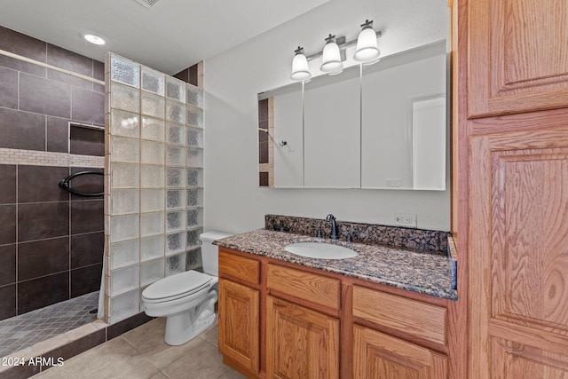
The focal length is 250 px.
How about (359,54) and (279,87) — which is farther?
(279,87)

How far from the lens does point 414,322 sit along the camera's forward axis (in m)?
0.92

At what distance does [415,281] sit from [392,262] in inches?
9.3

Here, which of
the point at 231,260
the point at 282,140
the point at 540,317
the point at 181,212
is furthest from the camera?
the point at 181,212

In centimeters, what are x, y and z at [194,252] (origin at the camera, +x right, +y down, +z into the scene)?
(-91, 64, 252)

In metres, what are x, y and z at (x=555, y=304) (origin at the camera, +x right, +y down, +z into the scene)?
(0.76, 0.33, 0.70)

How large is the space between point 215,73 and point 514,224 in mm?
2506

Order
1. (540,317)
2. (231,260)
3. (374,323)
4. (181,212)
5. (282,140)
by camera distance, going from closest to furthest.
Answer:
1. (540,317)
2. (374,323)
3. (231,260)
4. (282,140)
5. (181,212)

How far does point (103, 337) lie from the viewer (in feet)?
5.98

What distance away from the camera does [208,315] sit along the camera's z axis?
6.73ft

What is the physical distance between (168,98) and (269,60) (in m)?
0.97

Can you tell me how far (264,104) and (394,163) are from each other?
114cm

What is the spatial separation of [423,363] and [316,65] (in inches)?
70.4

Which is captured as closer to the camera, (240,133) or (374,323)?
(374,323)

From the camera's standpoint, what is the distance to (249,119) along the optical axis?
2.17 m

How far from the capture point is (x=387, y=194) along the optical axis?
1525 millimetres

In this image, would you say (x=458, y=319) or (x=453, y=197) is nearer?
(x=458, y=319)

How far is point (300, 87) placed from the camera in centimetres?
183

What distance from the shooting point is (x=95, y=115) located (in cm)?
254

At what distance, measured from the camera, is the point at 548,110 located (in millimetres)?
701

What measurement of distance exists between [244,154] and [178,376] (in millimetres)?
1638

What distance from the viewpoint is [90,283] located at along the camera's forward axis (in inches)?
100

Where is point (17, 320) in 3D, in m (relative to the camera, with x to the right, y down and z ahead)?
(-2.19, 1.08, 2.04)
